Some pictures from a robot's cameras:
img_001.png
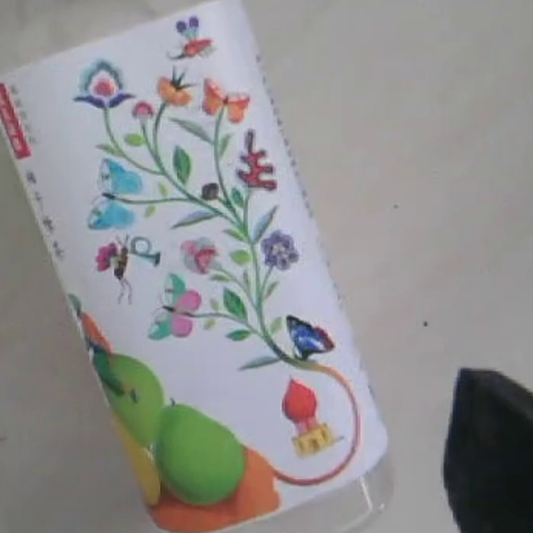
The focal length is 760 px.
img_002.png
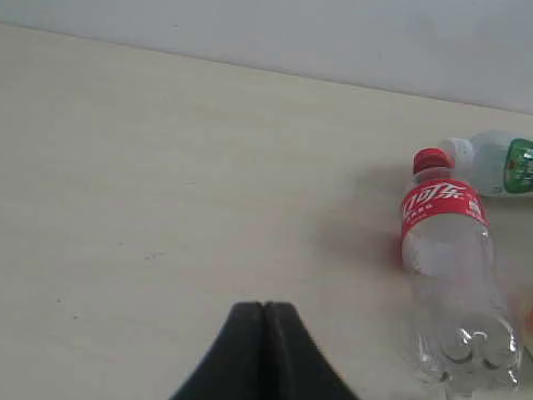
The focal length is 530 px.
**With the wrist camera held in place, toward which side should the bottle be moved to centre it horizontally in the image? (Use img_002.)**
left

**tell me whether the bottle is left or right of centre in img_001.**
left

